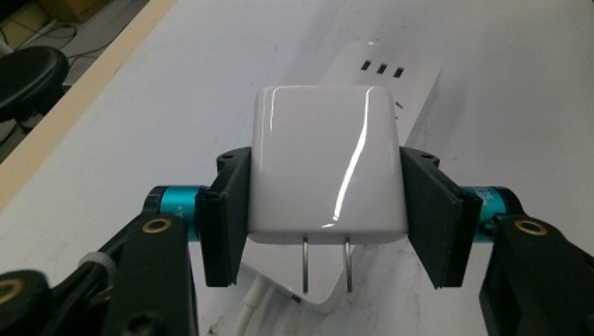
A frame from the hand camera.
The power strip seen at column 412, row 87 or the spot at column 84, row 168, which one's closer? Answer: the power strip seen at column 412, row 87
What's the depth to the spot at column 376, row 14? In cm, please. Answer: 34.4 cm
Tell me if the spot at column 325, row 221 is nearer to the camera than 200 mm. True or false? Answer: true
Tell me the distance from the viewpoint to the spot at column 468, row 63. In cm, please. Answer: 27.7 cm
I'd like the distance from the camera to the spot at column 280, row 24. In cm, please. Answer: 36.8 cm
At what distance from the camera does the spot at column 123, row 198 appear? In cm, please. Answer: 26.3 cm
